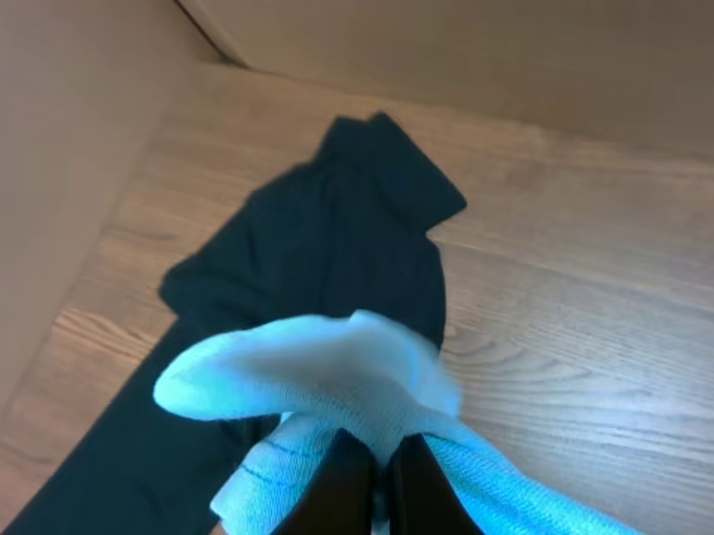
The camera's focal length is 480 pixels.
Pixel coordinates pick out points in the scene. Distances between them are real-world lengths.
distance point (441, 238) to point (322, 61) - 25.7 centimeters.
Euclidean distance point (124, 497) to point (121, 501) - 0.5 centimeters.
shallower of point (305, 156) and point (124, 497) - Point (124, 497).
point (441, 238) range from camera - 52.6 centimeters.
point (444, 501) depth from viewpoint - 6.1 centimeters.
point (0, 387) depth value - 58.5 centimeters.
